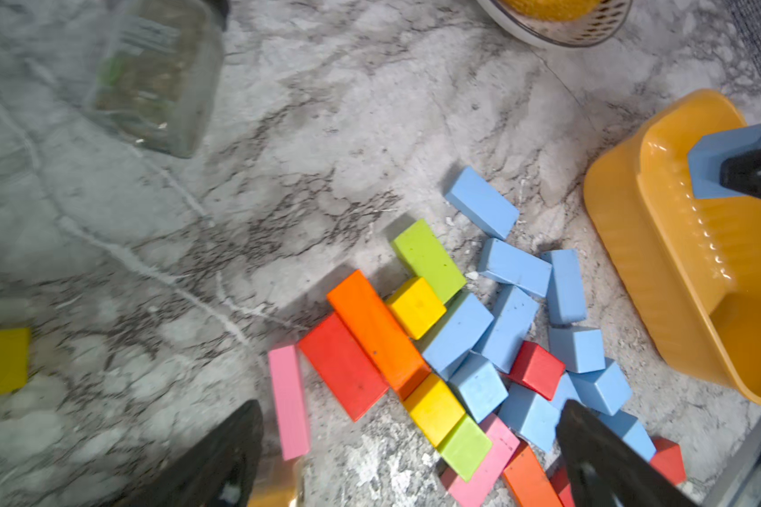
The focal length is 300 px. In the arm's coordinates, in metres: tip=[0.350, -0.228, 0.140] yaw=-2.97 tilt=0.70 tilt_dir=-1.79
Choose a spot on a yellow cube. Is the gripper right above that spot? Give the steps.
Yellow cube: at (417, 309)
Where the gripper would land: (358, 357)
Offset right in the image: about 0.039 m
Offset up in the image: about 0.027 m
Image right, in the arm's axes = (cos(yaw), sin(yaw)) = (cos(-2.97), sin(-2.97)) = (-0.985, -0.171)
Image up, in the arm's axes = (-sin(yaw), cos(yaw)) = (0.171, -0.985)
Move = offset right * image right + offset up * image up = 0.039 * (-0.985, -0.171) + 0.027 * (0.171, -0.985) = (-0.034, -0.033) m
Goal = tip + move = (0.350, -0.228) + (-0.034, -0.033) = (0.316, -0.261) m
Length of the move = sqrt((-0.034)^2 + (-0.033)^2) = 0.047 m
Lined up (within 0.02 m)? 0.047 >= 0.02, so no
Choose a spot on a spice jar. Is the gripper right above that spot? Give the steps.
Spice jar: at (150, 99)
Where the gripper would land: (358, 357)
Offset right in the image: about -0.118 m
Offset up in the image: about 0.135 m
Image right, in the arm's axes = (cos(yaw), sin(yaw)) = (cos(-2.97), sin(-2.97)) = (-0.985, -0.171)
Image up, in the arm's axes = (-sin(yaw), cos(yaw)) = (0.171, -0.985)
Move = offset right * image right + offset up * image up = -0.118 * (-0.985, -0.171) + 0.135 * (0.171, -0.985) = (0.139, -0.113) m
Goal = tip + move = (0.350, -0.228) + (0.139, -0.113) = (0.489, -0.341) m
Length of the move = sqrt(0.139^2 + (-0.113)^2) = 0.179 m
Lined up (within 0.02 m)? 0.179 >= 0.02, so no
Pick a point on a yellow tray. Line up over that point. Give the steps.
Yellow tray: at (715, 264)
Where the gripper would land: (358, 357)
Offset right in the image: about 0.390 m
Offset up in the image: about 0.065 m
Image right, in the arm's axes = (cos(yaw), sin(yaw)) = (cos(-2.97), sin(-2.97)) = (-0.985, -0.171)
Image up, in the arm's axes = (-sin(yaw), cos(yaw)) = (0.171, -0.985)
Move = offset right * image right + offset up * image up = 0.390 * (-0.985, -0.171) + 0.065 * (0.171, -0.985) = (-0.373, -0.131) m
Goal = tip + move = (0.350, -0.228) + (-0.373, -0.131) = (-0.023, -0.359) m
Length of the move = sqrt((-0.373)^2 + (-0.131)^2) = 0.395 m
Already lined up (within 0.02 m)? 0.395 >= 0.02, so no
